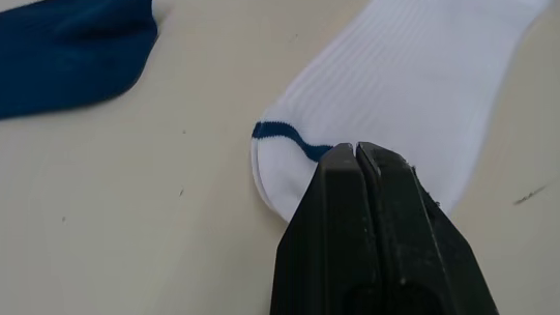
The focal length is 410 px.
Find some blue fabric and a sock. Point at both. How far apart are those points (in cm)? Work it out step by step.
Blue fabric: at (68, 50), depth ≈ 20.2 cm
Sock: at (407, 81), depth ≈ 18.6 cm
Difference across the image ≈ 16.4 cm
Depth difference = 20.2 - 18.6 = 1.6 cm
Straight-line distance = √(difference across the image² + depth difference²) = √(16.4² + 1.6²) = 16.5 cm
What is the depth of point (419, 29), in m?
0.212
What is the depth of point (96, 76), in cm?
19.3
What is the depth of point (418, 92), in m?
0.183
